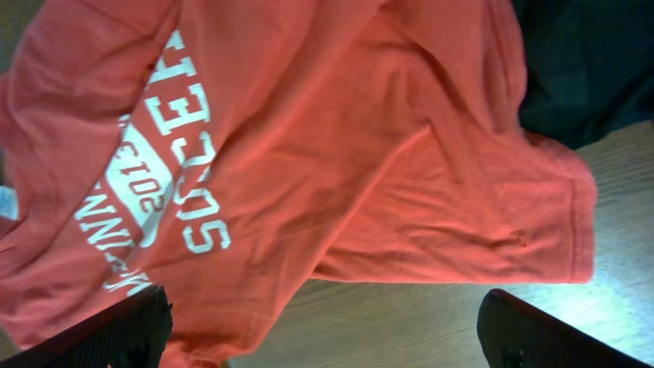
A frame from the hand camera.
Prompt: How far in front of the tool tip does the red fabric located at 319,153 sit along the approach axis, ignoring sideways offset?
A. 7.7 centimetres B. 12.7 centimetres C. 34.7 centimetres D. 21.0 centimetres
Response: D

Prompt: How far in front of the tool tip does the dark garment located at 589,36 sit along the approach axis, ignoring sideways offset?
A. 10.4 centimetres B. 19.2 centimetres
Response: B

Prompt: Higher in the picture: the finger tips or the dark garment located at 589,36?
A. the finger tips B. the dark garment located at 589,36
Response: B

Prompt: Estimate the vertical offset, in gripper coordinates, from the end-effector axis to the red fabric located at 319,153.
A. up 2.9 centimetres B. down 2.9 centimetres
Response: B

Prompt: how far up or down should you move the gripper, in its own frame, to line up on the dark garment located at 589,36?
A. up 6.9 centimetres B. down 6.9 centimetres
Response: A

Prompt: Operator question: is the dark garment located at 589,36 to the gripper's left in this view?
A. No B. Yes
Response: A

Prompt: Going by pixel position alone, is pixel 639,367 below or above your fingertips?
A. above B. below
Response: B

